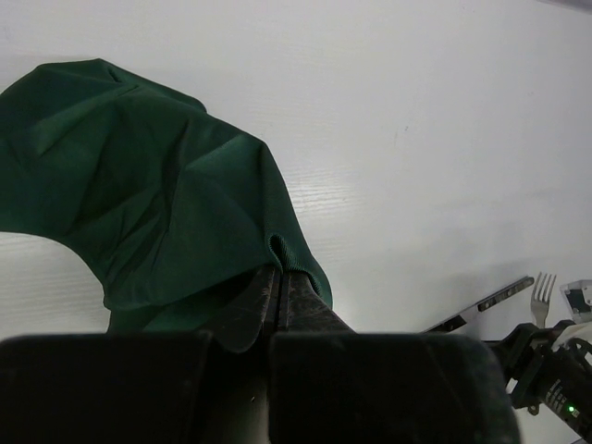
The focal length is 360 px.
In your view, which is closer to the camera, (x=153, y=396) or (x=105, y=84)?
(x=153, y=396)

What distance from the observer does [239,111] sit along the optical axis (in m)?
0.35

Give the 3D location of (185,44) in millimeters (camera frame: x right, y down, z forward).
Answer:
(-103, -166, 326)

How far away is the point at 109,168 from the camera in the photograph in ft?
0.95

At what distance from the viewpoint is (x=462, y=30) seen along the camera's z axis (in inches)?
18.12

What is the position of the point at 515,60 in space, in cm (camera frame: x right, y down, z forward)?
(30.5, -23.4, 50.3)

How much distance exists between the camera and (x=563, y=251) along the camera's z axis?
56.5 cm

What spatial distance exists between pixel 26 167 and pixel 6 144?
19 millimetres

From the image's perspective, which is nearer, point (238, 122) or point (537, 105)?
point (238, 122)

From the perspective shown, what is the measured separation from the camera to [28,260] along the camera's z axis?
285 mm

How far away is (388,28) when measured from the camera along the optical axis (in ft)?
1.36

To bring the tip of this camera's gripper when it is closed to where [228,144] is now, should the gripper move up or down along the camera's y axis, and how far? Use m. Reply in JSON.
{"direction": "up", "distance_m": 0.079}

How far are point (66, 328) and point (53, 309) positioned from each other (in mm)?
19

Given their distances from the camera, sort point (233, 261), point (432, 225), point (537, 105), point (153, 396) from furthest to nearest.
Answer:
point (537, 105)
point (432, 225)
point (233, 261)
point (153, 396)

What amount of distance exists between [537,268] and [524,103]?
0.24m

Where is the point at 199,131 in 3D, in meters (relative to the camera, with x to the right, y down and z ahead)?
(-0.079, -0.076, 0.288)

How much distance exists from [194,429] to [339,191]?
0.37 meters

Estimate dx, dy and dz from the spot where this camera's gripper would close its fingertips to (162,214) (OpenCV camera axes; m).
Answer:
(-0.102, -0.027, 0.137)

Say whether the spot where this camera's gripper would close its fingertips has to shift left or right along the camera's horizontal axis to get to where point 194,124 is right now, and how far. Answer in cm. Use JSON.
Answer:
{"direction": "left", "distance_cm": 7.8}

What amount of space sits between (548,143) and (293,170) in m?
0.42

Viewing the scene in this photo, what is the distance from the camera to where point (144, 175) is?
0.960 ft

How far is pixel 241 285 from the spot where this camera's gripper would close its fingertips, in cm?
4.8

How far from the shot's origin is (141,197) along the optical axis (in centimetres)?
29.2

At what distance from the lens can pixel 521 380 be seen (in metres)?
0.38

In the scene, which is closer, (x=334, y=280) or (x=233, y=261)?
(x=233, y=261)

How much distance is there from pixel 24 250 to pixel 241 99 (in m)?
0.23

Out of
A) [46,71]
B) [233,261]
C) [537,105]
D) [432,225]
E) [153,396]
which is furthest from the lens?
[537,105]
